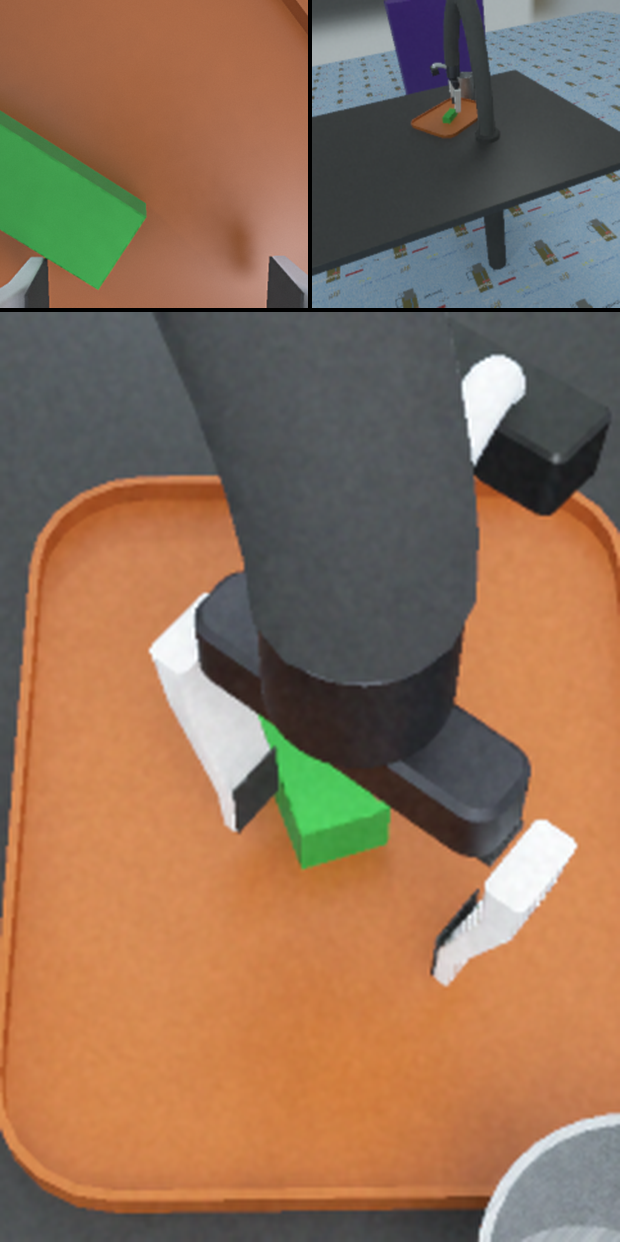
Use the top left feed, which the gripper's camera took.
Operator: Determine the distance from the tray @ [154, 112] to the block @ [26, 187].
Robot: 6.0 cm
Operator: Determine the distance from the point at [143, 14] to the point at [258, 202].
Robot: 9.1 cm
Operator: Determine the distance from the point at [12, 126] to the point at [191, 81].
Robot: 7.3 cm
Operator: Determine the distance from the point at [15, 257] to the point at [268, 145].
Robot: 11.7 cm
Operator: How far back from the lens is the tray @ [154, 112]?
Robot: 18.0 cm
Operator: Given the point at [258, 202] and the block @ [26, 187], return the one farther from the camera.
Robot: the point at [258, 202]
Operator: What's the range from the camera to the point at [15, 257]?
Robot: 18.4 cm
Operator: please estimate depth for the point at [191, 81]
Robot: 18.0 cm
